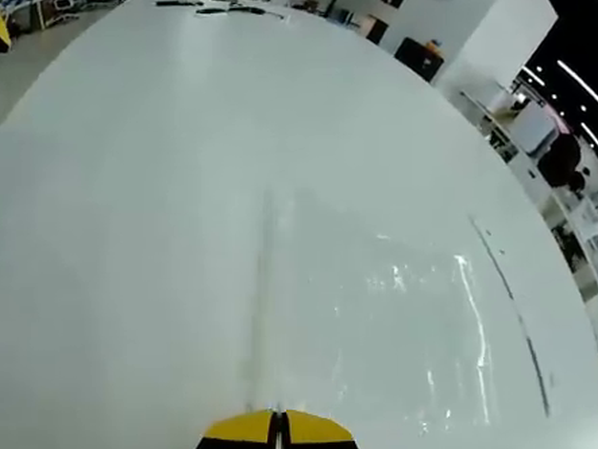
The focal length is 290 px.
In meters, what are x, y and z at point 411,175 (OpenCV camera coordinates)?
(0.142, -0.065, 0.341)

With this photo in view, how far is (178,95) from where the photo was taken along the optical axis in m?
0.277

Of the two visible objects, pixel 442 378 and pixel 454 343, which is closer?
pixel 442 378

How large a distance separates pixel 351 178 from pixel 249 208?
0.395 ft

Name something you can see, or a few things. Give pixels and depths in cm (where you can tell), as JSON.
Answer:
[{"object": "clear plastic zip bag", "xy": [384, 305]}, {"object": "white table", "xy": [114, 197], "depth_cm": 16.9}]

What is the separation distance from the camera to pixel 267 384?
133mm

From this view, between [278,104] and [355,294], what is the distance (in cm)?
24.8

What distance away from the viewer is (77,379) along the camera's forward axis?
0.095 metres

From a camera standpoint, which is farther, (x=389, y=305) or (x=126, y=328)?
(x=389, y=305)

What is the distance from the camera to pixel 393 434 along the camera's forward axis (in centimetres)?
13.6

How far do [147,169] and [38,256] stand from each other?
10.5cm

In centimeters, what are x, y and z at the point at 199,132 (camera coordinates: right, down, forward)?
(-8.9, -8.7, 24.3)

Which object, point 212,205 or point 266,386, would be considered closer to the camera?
point 266,386

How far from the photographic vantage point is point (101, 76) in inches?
10.52

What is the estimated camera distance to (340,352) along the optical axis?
0.161 metres

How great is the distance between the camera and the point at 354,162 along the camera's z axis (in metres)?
0.302

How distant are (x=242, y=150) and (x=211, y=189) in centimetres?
5.9

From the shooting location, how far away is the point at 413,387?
0.532ft
